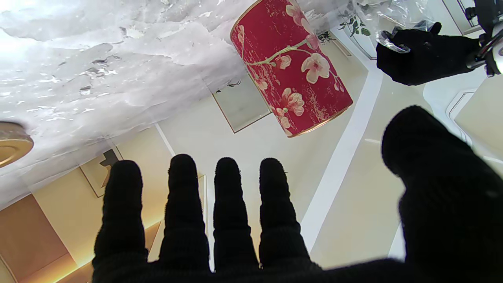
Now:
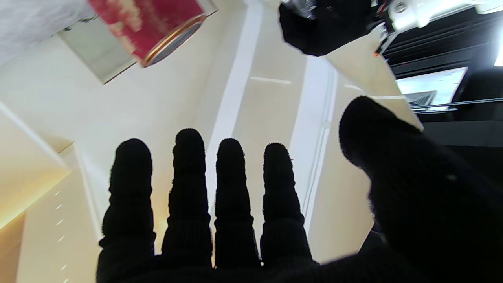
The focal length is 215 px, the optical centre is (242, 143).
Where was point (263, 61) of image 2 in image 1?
[376, 123]
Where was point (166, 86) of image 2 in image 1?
[280, 139]
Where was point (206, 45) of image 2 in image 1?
hidden
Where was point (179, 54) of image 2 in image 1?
hidden
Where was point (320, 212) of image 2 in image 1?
out of view
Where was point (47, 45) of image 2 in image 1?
[204, 102]
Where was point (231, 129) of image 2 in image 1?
[334, 186]
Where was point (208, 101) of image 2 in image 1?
[315, 156]
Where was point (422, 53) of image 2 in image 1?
out of view
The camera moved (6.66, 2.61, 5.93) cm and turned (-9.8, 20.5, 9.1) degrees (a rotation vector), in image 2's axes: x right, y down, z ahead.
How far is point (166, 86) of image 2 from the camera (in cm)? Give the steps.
In image 1: (280, 139)
Lens distortion: small
With the camera's turn undone = (280, 139) rotated by (9.8, -20.5, -9.1) degrees = (198, 102)
Parallax in x = 198 - 166 = 32 px
Pixels from centre = 198 - 242 = -44 px
Depth = (focal length · move right - pixels from centre · move ahead) / parallax = (215 · 6.66 - (-44) · 5.93) / 32 = (1431.9 - (-260.92)) / 32 = 1692.82 / 32 = 52.9 cm
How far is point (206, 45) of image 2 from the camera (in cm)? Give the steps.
In image 1: hidden, so can't triangulate
Estimated depth ≈ 55.7 cm
